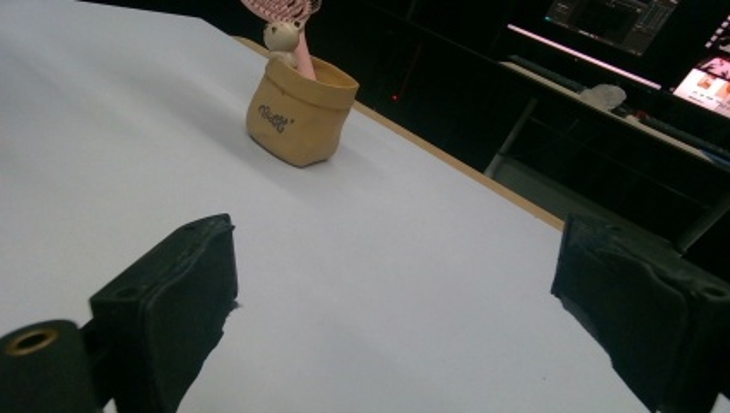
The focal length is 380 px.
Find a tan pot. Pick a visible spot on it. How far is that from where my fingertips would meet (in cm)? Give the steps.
Where the fingertips would meet: pixel (393, 228), depth ≈ 11.2 cm
Tan pot: pixel (300, 107), depth ≈ 29.6 cm
Ahead = object depth - fingertip depth = 29.6 - 11.2 = 18.4 cm
Right of the fingertips ≈ -5.9 cm
Down from the fingertips ≈ -8.5 cm
Straight-line distance = sqrt(ahead^2 + right^2 + down^2) = sqrt(18.4^2 + (-5.9)^2 + (-8.5)^2) = 21.1 cm
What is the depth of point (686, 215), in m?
1.445
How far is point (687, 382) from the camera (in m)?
0.061
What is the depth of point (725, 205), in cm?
133.2
